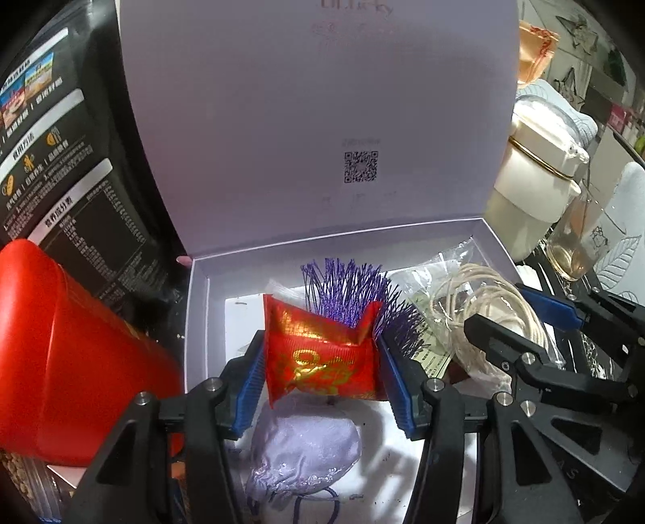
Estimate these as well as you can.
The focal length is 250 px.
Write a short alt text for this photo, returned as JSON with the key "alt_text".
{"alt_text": "A black gripper with blue pads holds a shiny red packet over an open lilac box on a cluttered surface."}

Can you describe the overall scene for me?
A black gripper with blue-lined jaws is holding a shiny red packet above an open pale purple box that contains a small pouch, a tinsel-like purple item and a coiled pale cord. Around the box are a red container, a black package with printed text, a cream-coloured container and a clear glass.

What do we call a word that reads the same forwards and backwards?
It is called a palindrome.

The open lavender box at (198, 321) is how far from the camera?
The camera is 13.2 centimetres from the open lavender box at (198, 321).

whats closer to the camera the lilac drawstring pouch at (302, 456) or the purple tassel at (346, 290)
The lilac drawstring pouch, it seems.

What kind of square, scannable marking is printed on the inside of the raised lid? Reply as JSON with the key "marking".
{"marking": "QR code"}

